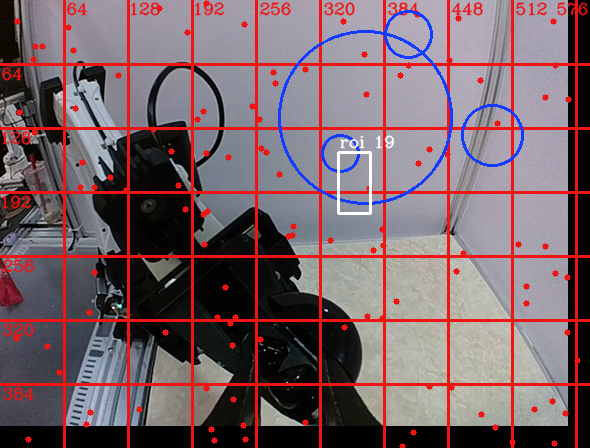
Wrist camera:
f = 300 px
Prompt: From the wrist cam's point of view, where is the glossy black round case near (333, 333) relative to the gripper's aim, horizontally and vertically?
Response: Right by 0.6 in, up by 0.4 in.

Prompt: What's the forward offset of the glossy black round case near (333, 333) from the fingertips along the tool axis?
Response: 0.3 in.

